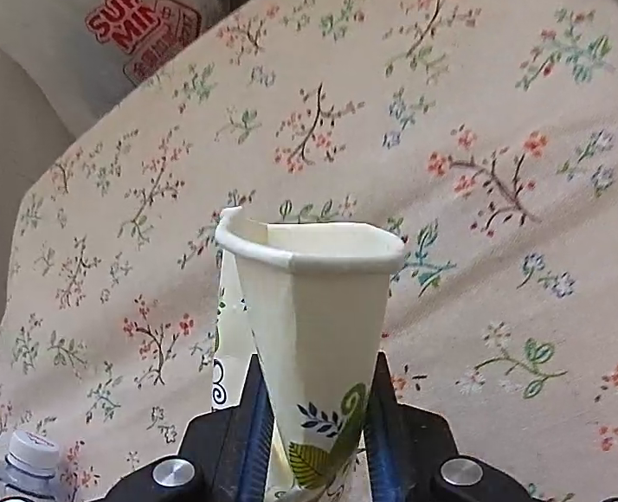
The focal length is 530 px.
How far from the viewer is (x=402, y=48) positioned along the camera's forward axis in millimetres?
271

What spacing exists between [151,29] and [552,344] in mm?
693

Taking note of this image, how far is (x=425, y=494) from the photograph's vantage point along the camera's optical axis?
0.076 m

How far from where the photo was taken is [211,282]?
28.0cm

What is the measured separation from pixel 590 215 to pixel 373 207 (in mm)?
98

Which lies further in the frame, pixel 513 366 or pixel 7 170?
pixel 7 170

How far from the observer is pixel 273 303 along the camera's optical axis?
3.37 inches

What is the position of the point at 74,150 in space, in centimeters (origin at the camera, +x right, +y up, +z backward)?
(-20.5, 8.7, -42.8)

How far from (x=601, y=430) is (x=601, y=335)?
35 millimetres

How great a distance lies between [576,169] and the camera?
0.652 feet

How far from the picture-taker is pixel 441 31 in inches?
10.29

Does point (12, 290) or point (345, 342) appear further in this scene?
point (12, 290)

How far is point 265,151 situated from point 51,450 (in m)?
0.218

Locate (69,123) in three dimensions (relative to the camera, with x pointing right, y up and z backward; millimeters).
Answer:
(-375, 197, -760)

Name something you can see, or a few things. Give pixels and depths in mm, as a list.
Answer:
- crushed white paper cup [313, 334]: 85 mm

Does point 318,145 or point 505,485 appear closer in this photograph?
point 505,485

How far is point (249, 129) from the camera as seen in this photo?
1.023 ft

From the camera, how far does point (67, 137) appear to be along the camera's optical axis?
78.3cm
